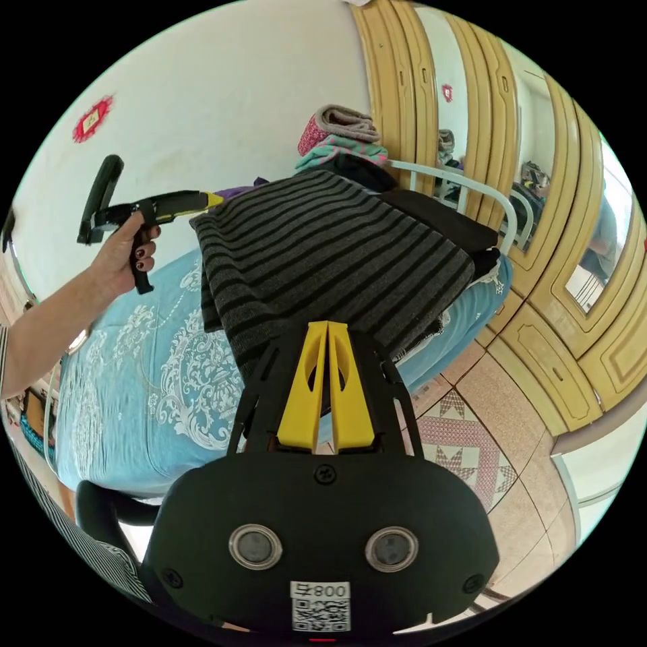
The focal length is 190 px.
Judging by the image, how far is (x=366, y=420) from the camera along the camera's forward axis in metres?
0.07

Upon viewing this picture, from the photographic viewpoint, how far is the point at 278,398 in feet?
0.24

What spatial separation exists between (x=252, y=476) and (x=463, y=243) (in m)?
0.45

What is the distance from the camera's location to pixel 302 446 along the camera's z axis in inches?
2.33

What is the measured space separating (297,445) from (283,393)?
0.02 m

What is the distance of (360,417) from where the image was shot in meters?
0.07

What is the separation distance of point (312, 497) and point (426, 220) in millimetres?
462

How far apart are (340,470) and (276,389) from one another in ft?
0.14

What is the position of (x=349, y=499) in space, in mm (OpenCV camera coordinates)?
(7, 45, 39)

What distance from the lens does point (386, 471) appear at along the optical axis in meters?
0.04

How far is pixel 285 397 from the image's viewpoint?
0.07 metres

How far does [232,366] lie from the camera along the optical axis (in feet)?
1.17

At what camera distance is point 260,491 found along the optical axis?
40 millimetres

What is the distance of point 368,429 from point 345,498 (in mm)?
28

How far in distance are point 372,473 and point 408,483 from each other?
1.2 centimetres

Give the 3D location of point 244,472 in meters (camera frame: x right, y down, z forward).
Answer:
(-0.023, 0.041, 0.044)

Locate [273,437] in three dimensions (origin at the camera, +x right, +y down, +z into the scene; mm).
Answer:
(-17, 38, 61)

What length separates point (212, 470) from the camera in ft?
0.14
